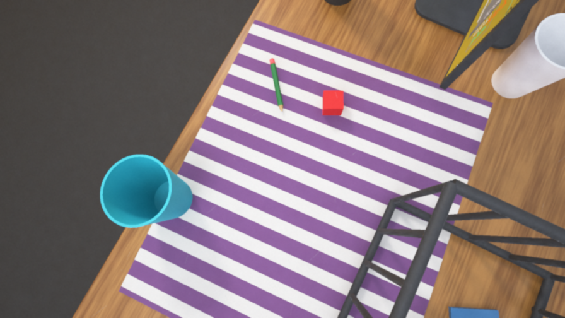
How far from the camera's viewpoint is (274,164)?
0.48 metres

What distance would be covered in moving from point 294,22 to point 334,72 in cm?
11.7

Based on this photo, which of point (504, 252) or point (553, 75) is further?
point (504, 252)

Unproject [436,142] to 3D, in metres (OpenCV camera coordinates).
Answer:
(0.234, -0.025, 0.475)

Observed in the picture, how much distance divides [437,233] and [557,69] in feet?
0.95

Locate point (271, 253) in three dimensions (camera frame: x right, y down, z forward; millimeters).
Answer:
(-16, 139, 454)

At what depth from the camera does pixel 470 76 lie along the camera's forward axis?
496 mm

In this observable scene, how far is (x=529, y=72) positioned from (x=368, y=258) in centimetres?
32.7

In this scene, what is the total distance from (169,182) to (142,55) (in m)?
1.48

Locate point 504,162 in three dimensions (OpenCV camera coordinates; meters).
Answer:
(0.331, 0.005, 0.464)

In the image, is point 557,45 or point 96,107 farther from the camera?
point 96,107

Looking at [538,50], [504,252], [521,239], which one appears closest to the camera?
[521,239]

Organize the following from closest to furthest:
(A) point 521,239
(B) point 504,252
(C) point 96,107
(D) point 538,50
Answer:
(A) point 521,239 < (D) point 538,50 < (B) point 504,252 < (C) point 96,107

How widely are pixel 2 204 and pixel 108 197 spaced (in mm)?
1579

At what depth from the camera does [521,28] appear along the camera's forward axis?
0.50 m

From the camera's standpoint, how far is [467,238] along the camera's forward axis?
0.43 metres

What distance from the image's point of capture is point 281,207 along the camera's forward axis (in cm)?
46.8

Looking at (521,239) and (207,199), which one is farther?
(207,199)

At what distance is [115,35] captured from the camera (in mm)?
1642

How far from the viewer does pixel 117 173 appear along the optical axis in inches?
15.37

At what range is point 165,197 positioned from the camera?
47.8cm

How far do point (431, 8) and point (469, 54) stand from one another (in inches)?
9.18

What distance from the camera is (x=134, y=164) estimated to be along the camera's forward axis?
39.9 cm
